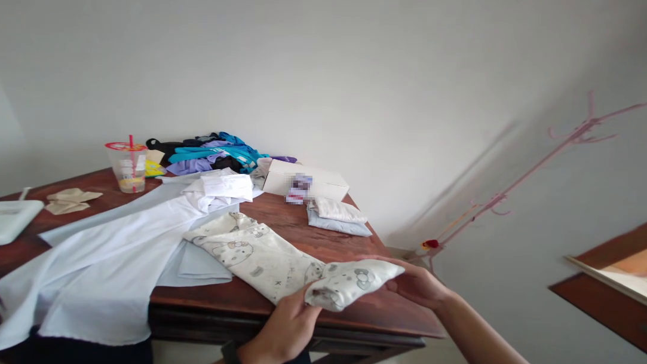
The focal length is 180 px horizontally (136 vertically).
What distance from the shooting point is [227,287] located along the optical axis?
304 millimetres

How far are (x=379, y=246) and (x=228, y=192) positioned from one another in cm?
54.4

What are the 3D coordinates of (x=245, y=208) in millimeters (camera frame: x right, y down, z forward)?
(-258, 115, 573)

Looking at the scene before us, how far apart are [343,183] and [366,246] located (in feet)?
1.081

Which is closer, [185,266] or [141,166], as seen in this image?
[185,266]

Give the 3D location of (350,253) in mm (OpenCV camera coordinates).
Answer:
(72, 265, 526)

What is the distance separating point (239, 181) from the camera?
623 mm

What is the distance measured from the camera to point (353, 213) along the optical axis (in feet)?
2.142

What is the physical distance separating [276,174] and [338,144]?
25.00 inches

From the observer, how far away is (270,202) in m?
0.661

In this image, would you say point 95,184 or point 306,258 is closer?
point 306,258

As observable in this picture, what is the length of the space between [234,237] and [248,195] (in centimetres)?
26.6

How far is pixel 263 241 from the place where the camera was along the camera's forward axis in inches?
16.14

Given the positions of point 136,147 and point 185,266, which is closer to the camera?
point 185,266

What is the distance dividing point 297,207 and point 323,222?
0.159m

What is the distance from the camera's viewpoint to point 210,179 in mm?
554

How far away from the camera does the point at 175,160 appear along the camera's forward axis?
2.157ft

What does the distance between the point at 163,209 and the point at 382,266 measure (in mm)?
511

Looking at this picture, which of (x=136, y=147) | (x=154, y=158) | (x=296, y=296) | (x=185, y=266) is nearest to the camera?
(x=296, y=296)

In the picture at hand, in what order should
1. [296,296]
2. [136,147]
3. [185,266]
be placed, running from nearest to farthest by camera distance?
[296,296] → [185,266] → [136,147]

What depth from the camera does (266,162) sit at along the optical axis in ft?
2.680

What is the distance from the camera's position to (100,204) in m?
0.379

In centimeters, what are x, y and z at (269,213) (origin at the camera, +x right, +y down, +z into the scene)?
(-18.1, 13.8, 58.8)
